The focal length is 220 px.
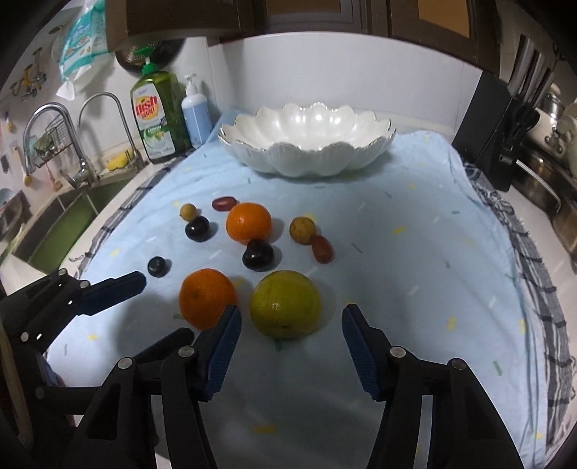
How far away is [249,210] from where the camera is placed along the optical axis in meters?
0.199

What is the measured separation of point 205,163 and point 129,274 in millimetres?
310

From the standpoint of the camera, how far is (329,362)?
13.4cm

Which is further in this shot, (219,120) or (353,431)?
(219,120)

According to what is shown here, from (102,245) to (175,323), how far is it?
7.92 inches

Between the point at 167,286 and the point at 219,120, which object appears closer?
the point at 167,286

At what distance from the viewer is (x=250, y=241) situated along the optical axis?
19.9 cm

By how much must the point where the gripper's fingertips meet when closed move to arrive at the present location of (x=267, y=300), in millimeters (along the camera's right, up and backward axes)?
(-16, 5, -3)

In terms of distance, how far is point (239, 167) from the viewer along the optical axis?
341 mm

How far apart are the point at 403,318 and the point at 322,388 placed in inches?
3.24

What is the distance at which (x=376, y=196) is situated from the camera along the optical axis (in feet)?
0.865

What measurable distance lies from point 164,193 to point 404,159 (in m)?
0.416

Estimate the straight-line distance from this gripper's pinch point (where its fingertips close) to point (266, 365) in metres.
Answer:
0.047

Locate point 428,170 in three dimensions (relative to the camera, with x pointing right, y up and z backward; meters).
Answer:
(0.237, 0.135, -0.316)

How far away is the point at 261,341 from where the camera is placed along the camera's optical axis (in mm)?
149

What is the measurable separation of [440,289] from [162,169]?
0.479 metres

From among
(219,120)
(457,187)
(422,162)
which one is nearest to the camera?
(457,187)

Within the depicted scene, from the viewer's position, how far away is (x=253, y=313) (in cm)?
13.9

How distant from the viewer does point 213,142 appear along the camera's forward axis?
0.438 m

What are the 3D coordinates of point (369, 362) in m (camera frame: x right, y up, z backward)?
(0.028, -0.041, -0.070)

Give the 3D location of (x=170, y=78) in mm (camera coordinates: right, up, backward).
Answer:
(-259, 361, -315)

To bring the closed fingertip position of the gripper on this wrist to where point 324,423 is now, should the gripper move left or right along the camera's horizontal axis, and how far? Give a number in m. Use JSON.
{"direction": "right", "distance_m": 0.019}

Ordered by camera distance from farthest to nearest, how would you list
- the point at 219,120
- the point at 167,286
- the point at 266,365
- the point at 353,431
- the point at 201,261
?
the point at 219,120 > the point at 201,261 > the point at 167,286 > the point at 266,365 > the point at 353,431

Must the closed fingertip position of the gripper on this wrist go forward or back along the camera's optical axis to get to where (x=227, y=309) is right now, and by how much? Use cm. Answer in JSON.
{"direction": "back", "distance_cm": 2.0}

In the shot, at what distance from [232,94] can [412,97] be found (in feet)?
1.358

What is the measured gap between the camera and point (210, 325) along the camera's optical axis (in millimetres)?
145

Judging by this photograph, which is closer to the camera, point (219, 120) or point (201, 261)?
point (201, 261)
